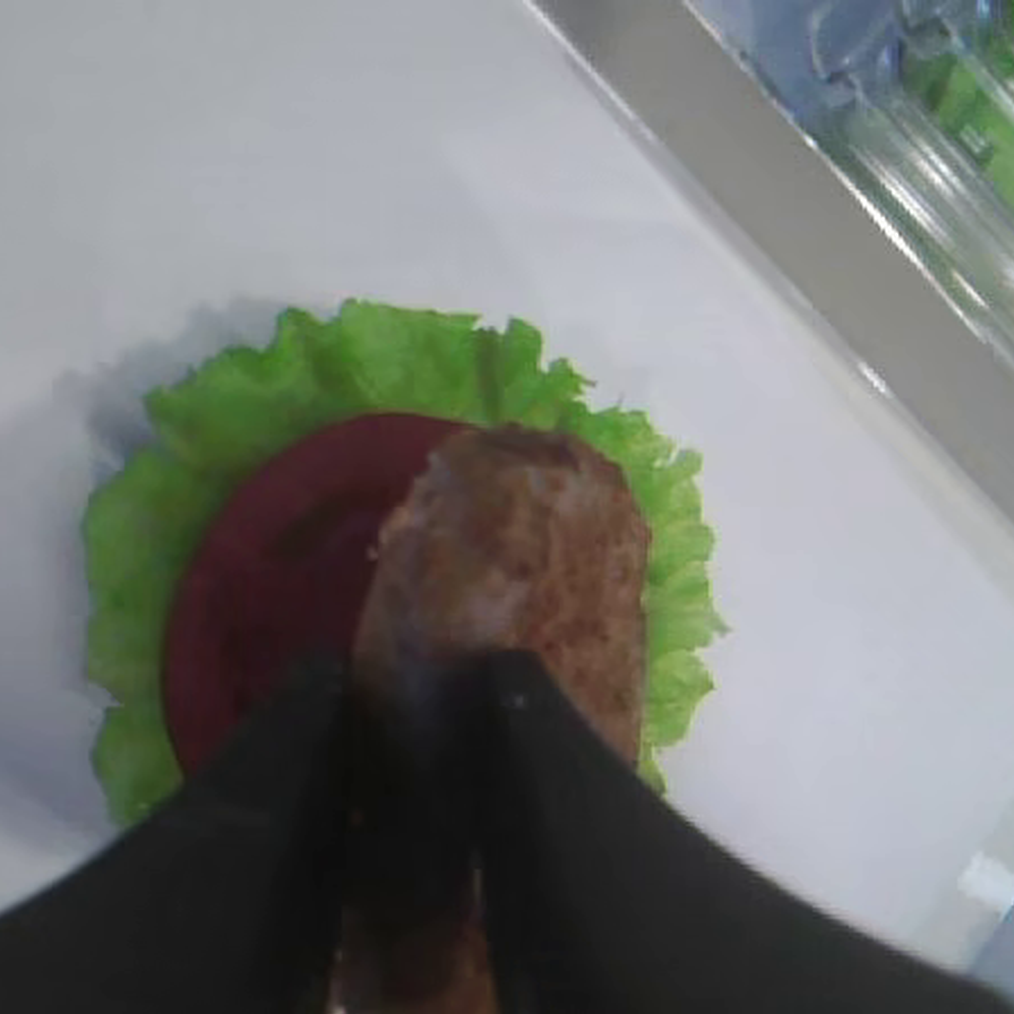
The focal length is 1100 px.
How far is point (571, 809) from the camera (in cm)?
8.4
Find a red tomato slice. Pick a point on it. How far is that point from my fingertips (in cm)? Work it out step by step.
Where the fingertips would meet: pixel (416, 735), depth ≈ 12.2 cm
Red tomato slice: pixel (275, 582), depth ≈ 17.9 cm
Forward = object depth - fingertip depth = 17.9 - 12.2 = 5.7 cm
Right of the fingertips ≈ -2.3 cm
Down from the fingertips ≈ -1.3 cm
Total distance = sqrt(forward^2 + right^2 + down^2) = sqrt(5.7^2 + (-2.3)^2 + (-1.3)^2) = 6.3 cm
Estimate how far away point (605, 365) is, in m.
0.23
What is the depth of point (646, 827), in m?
0.08
